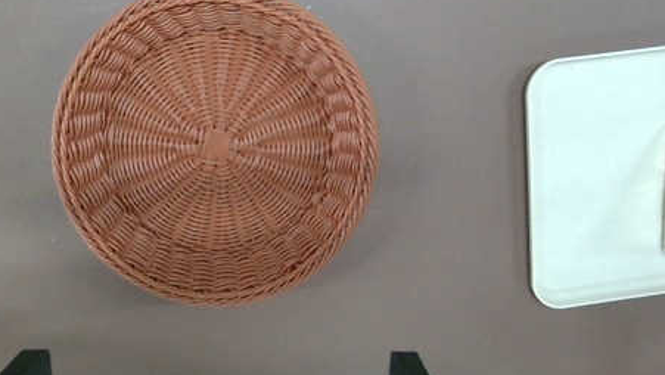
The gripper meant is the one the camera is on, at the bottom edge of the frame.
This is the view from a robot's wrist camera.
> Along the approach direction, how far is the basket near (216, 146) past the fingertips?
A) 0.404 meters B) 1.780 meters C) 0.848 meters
A
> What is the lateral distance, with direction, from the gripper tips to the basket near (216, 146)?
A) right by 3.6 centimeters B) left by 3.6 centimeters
B
